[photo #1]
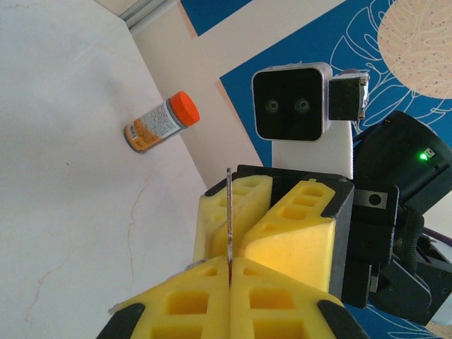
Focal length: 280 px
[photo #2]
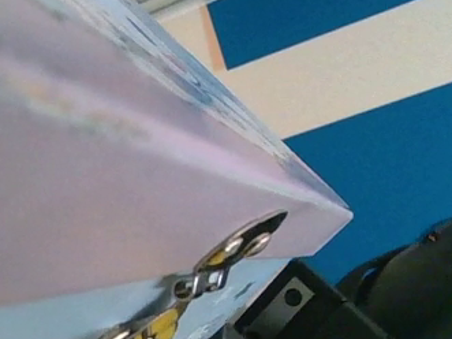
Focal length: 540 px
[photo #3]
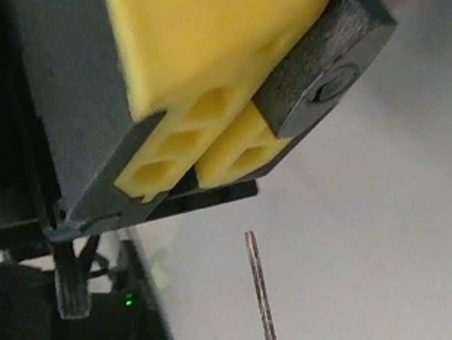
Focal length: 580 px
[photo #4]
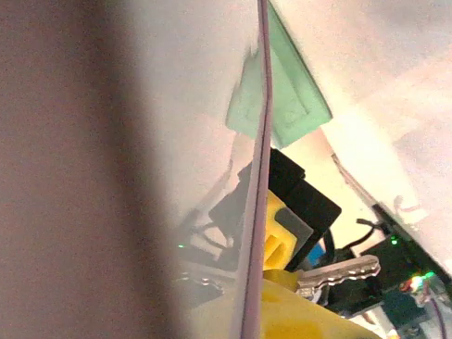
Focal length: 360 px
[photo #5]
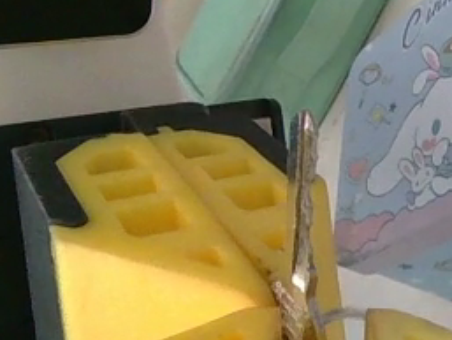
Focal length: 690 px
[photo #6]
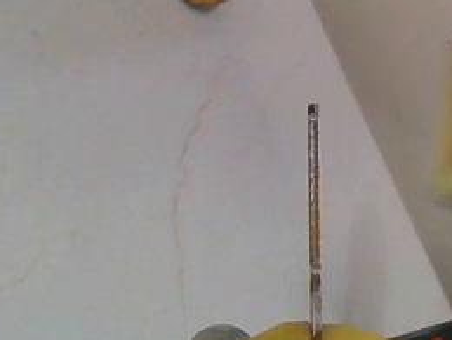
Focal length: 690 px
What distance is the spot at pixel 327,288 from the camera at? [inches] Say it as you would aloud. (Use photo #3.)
ten inches

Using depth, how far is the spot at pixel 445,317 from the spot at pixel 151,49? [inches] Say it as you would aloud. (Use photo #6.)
fourteen inches

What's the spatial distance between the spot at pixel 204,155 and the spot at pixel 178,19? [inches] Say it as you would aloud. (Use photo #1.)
thirteen inches

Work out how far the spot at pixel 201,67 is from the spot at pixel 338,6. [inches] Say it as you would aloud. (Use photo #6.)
eleven inches

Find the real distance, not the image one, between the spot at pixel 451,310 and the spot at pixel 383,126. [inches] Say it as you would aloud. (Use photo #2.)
nineteen inches

